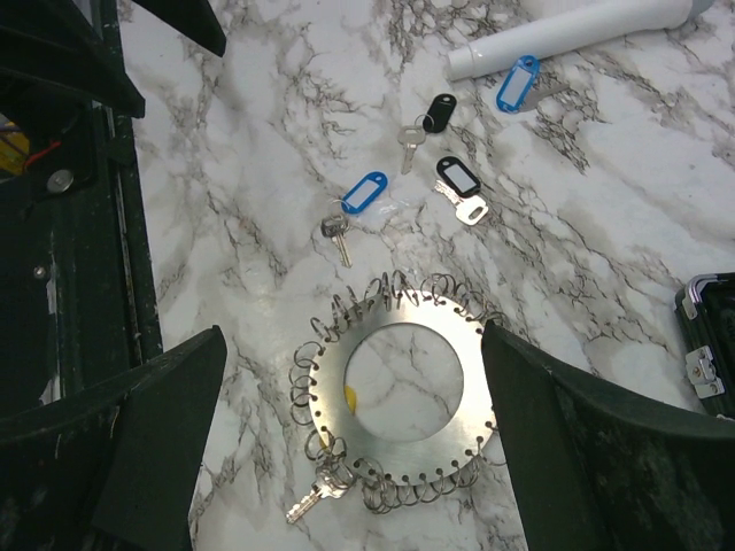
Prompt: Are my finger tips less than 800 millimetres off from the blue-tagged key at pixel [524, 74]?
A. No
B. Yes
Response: B

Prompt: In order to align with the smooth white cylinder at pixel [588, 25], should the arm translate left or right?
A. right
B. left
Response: A

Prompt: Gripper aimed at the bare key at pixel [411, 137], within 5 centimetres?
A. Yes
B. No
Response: B

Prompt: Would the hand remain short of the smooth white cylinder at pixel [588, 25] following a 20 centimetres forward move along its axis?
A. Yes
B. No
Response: A

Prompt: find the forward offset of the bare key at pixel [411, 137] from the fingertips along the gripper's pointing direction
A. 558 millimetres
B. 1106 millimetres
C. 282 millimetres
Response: C

